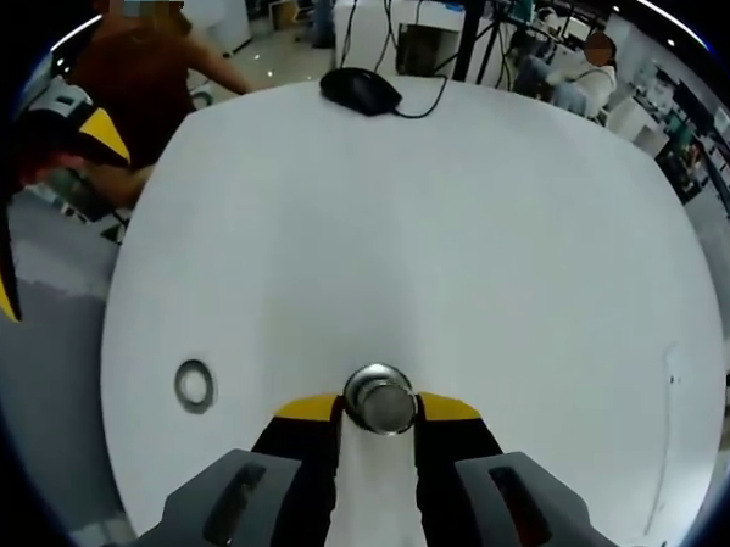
> Which sits in front relative to the camera, point (423, 395) or point (345, 141)?
A. point (423, 395)
B. point (345, 141)
A
> Point (383, 256) vs point (271, 76): is the first one nearer the camera?
A. Yes
B. No
A
> What's the distance to point (416, 73) from the camera position?
A. 1.65 m
B. 3.48 m
A
> How distant is point (383, 256) from point (495, 202)?
A. 0.19 m
B. 0.11 m
B
> Nearer to camera: point (176, 375), or point (495, 202)?
A. point (495, 202)
B. point (176, 375)
B
> From point (176, 375), how far is point (345, 141)?
A. 0.52 m
B. 0.24 m
B
